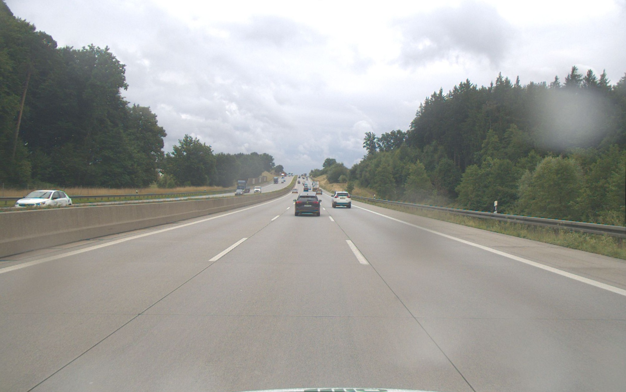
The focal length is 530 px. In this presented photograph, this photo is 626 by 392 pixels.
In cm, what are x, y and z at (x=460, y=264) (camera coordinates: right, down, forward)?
(325, 155, 1197)

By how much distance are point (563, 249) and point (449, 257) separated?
4.48 m

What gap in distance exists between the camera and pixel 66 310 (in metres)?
6.98

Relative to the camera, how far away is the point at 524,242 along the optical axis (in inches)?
701

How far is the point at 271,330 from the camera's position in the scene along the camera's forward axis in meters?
6.01

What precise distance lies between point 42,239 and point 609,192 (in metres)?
44.6

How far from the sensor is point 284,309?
712 cm

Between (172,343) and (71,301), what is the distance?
278cm

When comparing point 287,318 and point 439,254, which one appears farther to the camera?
point 439,254

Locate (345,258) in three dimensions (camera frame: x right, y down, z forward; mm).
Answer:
(649, 1505, 12642)

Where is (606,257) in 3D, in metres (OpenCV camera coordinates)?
(7.50, 1.61, 13.67)

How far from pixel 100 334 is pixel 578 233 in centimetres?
1494

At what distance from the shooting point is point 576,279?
10047 mm

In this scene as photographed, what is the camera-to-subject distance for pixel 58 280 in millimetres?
9175

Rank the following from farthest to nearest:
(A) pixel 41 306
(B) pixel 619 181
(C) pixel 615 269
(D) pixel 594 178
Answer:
1. (D) pixel 594 178
2. (B) pixel 619 181
3. (C) pixel 615 269
4. (A) pixel 41 306

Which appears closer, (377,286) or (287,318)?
(287,318)

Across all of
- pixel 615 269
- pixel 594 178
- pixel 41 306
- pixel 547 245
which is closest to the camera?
pixel 41 306

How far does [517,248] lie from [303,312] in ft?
35.3

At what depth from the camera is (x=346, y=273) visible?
413 inches

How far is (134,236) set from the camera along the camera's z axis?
17.8 metres

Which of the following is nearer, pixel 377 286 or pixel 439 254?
pixel 377 286

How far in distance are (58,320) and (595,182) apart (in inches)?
1950

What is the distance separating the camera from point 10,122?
76.3 metres
